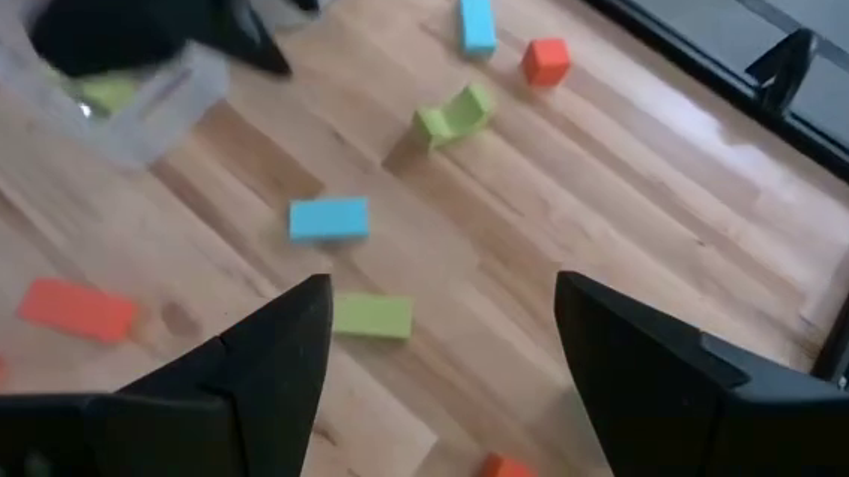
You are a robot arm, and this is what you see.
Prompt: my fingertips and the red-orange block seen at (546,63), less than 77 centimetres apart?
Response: yes

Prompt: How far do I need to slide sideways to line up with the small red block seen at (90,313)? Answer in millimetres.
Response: 231 millimetres left

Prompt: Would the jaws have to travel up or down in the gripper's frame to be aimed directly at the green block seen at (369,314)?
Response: down

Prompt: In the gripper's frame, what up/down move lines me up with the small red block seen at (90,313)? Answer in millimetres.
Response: 131 millimetres down

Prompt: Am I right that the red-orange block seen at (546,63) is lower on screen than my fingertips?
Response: no

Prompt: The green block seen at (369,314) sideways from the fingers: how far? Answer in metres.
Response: 0.037 metres left

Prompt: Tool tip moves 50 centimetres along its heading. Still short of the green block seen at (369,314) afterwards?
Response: no

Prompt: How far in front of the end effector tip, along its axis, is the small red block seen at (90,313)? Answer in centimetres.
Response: about 19.2 centimetres

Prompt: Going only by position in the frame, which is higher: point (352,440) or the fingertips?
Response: the fingertips

